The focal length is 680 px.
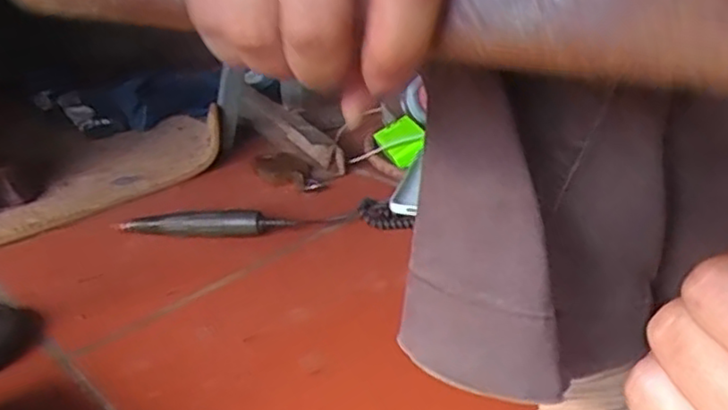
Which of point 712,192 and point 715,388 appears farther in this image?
point 712,192

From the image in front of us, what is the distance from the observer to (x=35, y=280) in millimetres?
719

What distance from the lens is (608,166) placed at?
0.28 m

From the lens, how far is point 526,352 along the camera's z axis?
0.890ft

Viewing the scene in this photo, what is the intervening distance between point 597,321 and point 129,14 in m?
0.26

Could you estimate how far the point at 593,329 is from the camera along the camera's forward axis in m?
0.34

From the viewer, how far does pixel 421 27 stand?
0.18m

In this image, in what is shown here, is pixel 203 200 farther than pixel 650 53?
Yes

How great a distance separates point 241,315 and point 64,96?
71.9cm

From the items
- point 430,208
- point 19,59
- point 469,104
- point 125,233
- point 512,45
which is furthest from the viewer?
point 19,59

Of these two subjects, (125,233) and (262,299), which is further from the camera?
(125,233)

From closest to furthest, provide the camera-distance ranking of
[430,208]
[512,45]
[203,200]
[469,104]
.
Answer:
[512,45] < [469,104] < [430,208] < [203,200]

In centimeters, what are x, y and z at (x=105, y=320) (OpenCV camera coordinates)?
(-23.6, 10.6, 65.5)

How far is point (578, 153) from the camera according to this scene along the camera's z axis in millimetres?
282

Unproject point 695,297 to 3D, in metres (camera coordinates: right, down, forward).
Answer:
(0.079, 0.022, 0.156)

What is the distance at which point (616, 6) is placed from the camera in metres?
0.16

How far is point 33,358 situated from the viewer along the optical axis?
0.60m

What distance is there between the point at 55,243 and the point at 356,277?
361 mm

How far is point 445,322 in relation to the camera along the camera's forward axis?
0.972 feet

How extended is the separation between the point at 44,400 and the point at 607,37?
0.52 m

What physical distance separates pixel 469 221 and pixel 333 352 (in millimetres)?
312

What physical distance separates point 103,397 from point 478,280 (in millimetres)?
379

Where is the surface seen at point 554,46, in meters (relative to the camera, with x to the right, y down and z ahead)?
(0.049, -0.041, 0.172)
